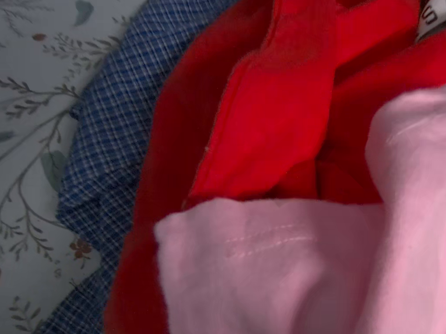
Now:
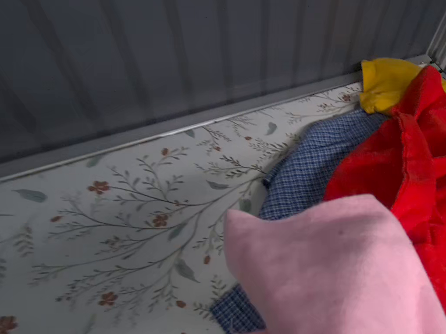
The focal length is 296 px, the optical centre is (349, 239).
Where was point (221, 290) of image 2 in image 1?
[32, 321]
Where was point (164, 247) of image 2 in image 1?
out of view
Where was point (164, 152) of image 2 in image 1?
out of view
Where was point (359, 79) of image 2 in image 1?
out of view
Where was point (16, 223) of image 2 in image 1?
out of view
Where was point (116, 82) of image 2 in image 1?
out of view
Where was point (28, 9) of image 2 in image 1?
out of view
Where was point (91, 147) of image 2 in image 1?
out of view
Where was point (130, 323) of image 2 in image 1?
out of view
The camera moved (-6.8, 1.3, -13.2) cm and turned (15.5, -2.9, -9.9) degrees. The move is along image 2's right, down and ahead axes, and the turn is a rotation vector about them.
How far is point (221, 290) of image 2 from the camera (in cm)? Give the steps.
Same point in image 1: (32, 321)
Lens distortion: small, but non-square pixels can throw off triangulation
Depth by eye: about 31.6 cm
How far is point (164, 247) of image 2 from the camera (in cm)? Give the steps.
Same point in image 1: out of view, so can't triangulate
Depth by eye: about 32.0 cm
